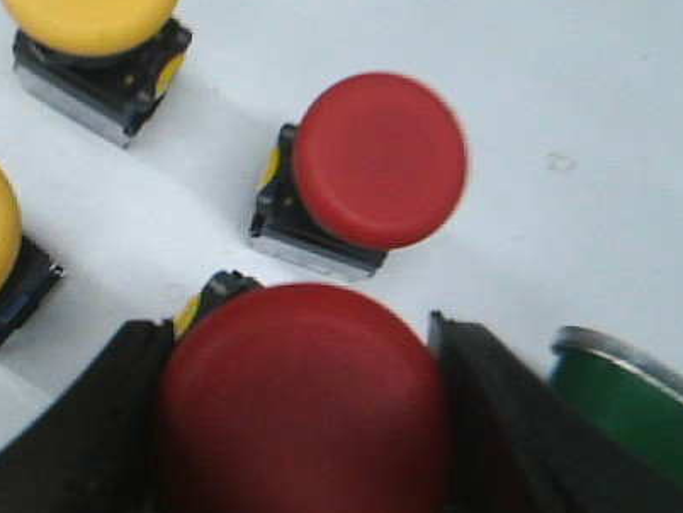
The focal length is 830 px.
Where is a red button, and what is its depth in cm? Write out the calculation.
Pixel: (303, 445)
Edges: (155, 449), (449, 449)
Size in the image = 449 − 155 = 294 px
True size ≈ 3.3 cm
Depth = focal length × true size ÷ size in the image = 830 × 3.3 ÷ 294 = 9.3 cm
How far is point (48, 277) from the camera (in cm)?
21.1
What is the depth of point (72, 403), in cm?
8.8
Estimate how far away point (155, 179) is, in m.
0.24
